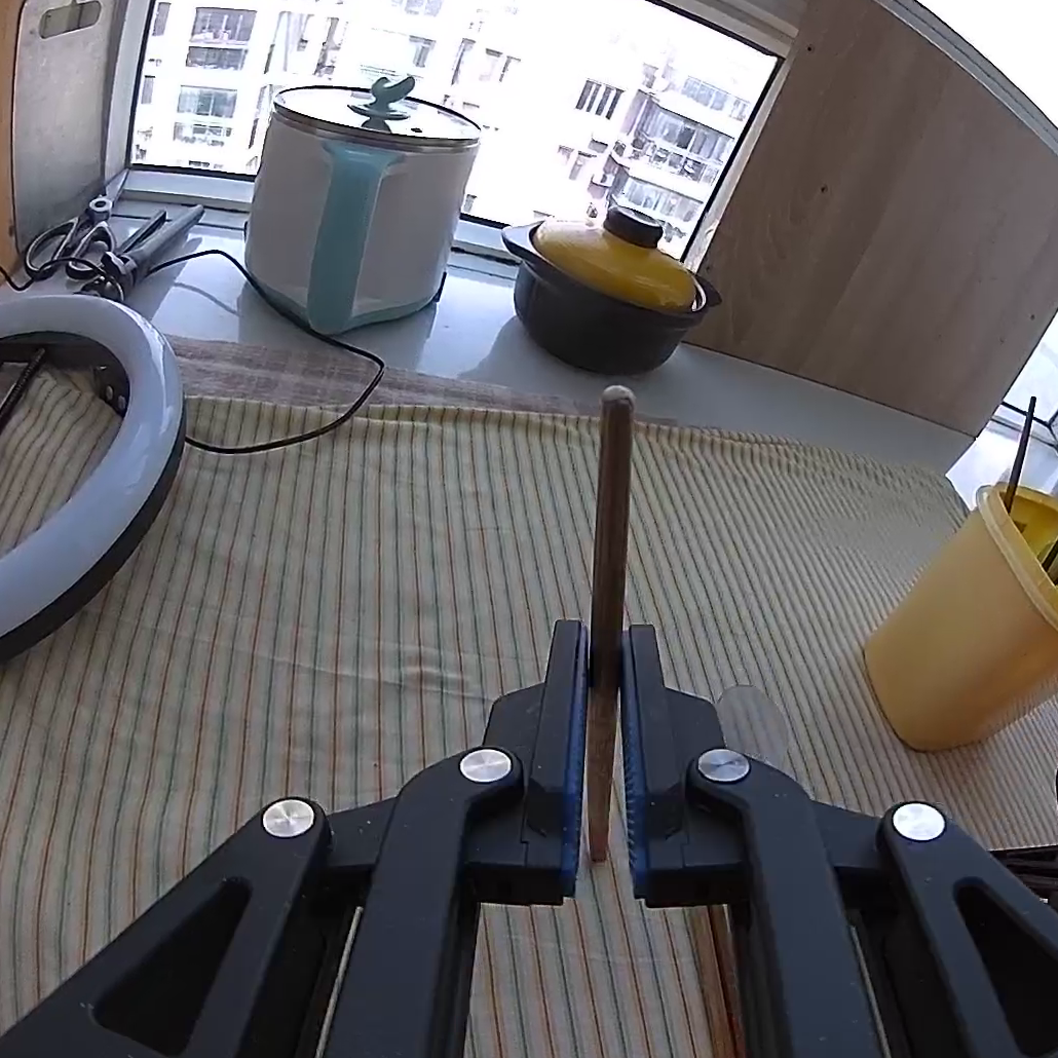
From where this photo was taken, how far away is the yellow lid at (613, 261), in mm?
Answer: 470 millimetres.
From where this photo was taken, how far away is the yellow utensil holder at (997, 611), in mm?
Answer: 274 millimetres.
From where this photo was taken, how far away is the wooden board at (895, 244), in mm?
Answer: 605 millimetres.
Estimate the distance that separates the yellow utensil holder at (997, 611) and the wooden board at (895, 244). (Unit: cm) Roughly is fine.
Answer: 48 centimetres.
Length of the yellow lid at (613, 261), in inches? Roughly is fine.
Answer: 5 inches.
